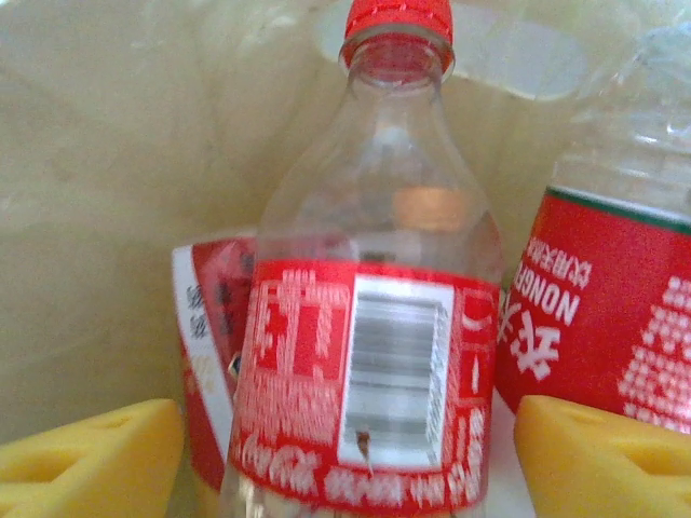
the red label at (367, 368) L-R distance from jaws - 3 mm right.
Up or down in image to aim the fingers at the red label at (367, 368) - Up.
